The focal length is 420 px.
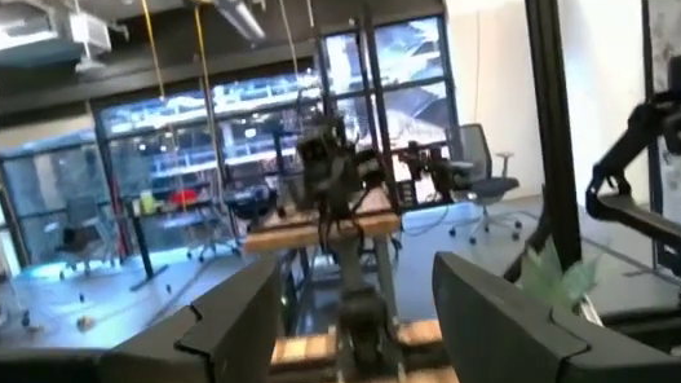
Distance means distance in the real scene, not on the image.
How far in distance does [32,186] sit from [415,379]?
590.1 centimetres

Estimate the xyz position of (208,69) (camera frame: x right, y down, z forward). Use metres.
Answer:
(-1.573, -1.453, 4.932)

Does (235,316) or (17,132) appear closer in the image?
(235,316)

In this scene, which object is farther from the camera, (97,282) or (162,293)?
(97,282)

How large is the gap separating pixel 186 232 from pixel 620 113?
4598mm

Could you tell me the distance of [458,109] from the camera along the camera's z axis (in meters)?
4.85

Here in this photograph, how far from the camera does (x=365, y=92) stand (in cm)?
484.8

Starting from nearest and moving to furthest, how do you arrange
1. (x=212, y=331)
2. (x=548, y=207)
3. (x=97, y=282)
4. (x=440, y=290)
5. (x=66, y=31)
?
(x=212, y=331)
(x=440, y=290)
(x=548, y=207)
(x=66, y=31)
(x=97, y=282)

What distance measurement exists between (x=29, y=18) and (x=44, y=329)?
299.0 centimetres

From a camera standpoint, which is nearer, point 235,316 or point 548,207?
point 235,316

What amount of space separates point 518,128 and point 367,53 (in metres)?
1.88

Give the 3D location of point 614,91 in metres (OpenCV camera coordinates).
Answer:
(2.246, -0.822, 3.535)

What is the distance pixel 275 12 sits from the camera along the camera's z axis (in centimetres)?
493.2

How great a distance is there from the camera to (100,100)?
4.94 m

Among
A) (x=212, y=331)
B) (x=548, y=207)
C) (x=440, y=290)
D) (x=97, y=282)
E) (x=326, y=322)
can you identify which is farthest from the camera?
(x=97, y=282)

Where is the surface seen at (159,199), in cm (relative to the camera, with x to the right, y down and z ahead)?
(-214.8, 9.9, 485.4)

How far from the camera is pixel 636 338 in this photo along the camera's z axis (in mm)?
749

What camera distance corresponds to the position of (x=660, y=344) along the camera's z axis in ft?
2.45

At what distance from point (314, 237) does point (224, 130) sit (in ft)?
10.79

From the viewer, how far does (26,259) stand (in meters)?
5.07

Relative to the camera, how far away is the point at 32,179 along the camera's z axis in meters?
5.04

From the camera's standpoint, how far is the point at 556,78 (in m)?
0.67

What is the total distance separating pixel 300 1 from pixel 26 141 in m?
3.80
